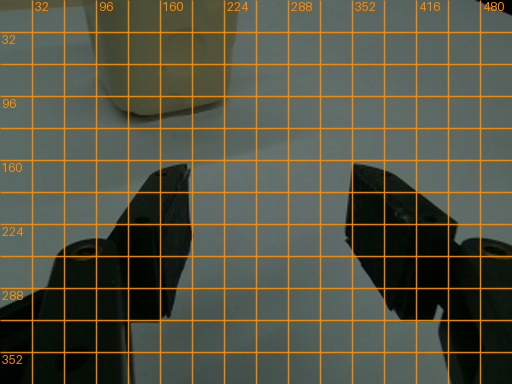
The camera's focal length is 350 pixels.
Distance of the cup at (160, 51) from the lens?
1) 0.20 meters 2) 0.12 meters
1
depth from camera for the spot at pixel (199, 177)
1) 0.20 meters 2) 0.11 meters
1
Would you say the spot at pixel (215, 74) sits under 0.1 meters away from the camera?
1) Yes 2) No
2
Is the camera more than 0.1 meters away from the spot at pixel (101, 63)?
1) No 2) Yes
2
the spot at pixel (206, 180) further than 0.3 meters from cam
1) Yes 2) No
2
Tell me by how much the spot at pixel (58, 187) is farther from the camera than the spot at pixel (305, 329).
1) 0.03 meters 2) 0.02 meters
1
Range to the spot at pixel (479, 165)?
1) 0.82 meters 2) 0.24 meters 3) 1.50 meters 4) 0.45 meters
2
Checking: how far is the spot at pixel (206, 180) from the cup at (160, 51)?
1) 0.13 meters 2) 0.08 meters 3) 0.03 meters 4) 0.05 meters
2
